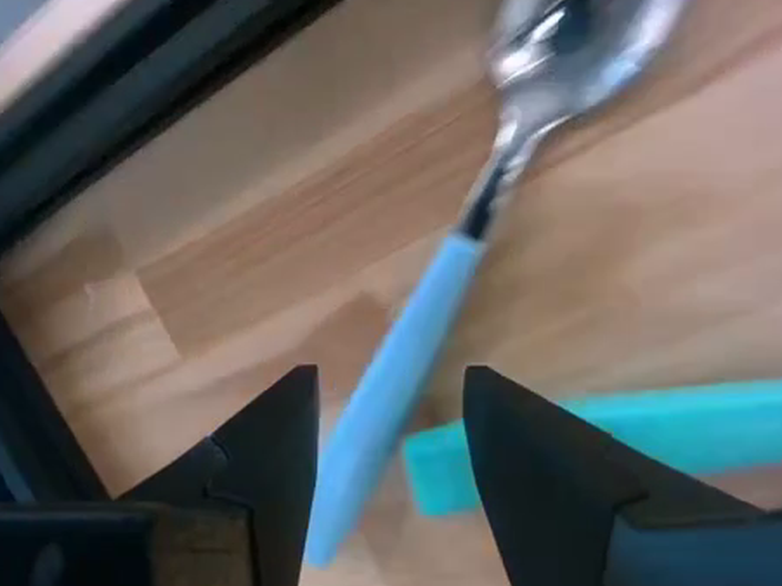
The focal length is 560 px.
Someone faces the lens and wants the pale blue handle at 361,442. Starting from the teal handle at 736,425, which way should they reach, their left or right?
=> right
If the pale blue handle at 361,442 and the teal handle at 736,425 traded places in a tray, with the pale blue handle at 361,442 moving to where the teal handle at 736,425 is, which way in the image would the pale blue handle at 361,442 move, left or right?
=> right
